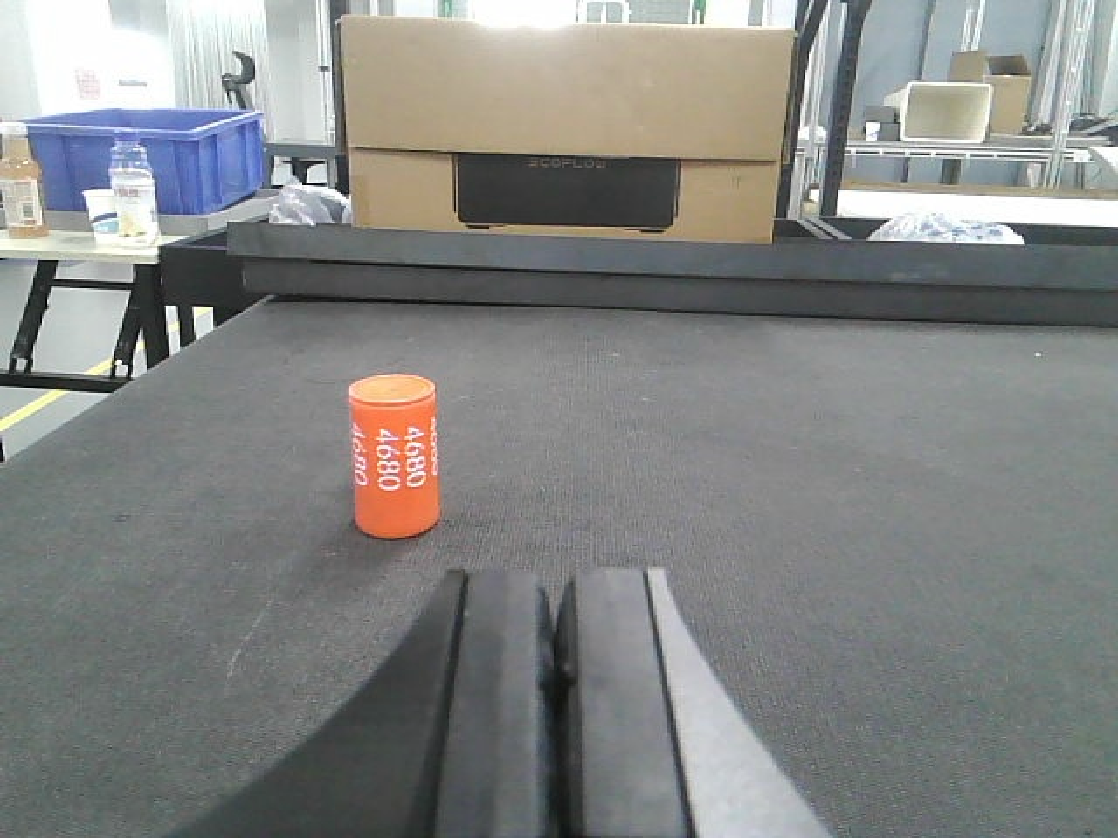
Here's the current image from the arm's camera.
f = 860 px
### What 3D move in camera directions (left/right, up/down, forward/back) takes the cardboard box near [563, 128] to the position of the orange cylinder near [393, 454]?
Left by 9.6 centimetres, then down by 29.9 centimetres, then back by 45.7 centimetres

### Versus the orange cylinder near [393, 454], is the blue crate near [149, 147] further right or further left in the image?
Left

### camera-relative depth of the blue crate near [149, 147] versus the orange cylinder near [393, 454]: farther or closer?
Farther

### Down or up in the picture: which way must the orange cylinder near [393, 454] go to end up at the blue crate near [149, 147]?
Up

